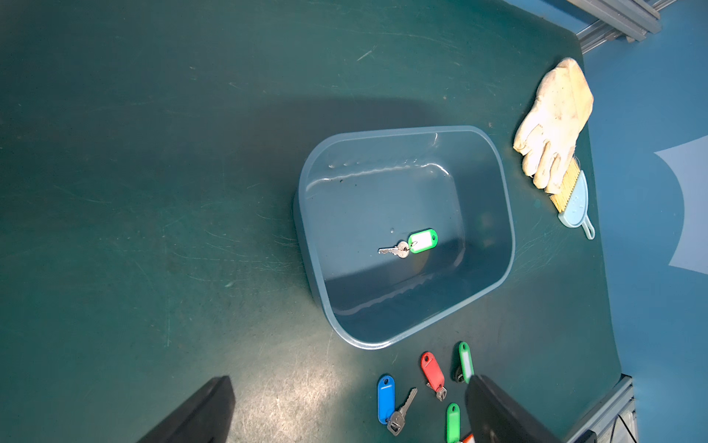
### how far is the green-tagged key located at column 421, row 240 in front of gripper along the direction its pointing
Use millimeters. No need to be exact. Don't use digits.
two hundred two millimetres

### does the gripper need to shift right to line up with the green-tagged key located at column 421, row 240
yes

